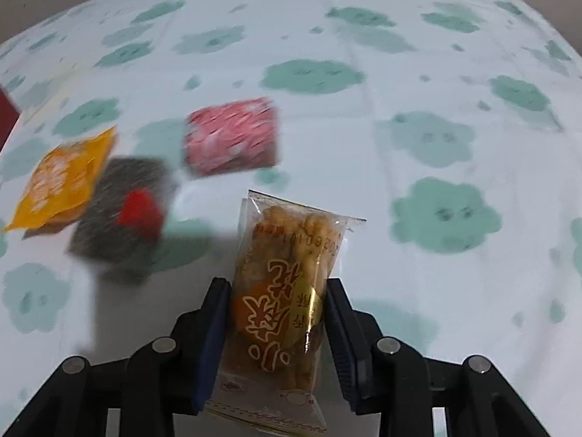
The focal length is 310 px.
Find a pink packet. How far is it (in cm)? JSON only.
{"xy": [233, 135], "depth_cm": 14.9}
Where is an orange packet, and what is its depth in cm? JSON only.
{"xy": [64, 183], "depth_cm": 14.9}
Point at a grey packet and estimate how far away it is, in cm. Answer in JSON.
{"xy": [124, 213], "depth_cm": 12.7}
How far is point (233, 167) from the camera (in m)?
0.163
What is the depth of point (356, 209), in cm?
14.9
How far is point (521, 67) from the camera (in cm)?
21.2
